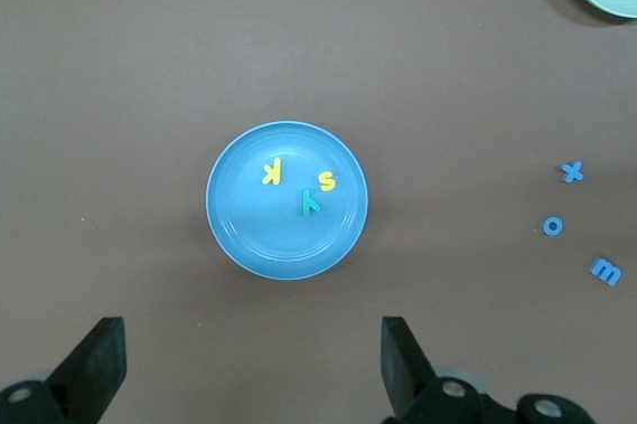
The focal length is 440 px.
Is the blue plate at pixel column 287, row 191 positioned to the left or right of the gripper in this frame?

right

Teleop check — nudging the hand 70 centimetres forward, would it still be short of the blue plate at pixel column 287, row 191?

no

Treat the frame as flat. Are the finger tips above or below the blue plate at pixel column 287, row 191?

below

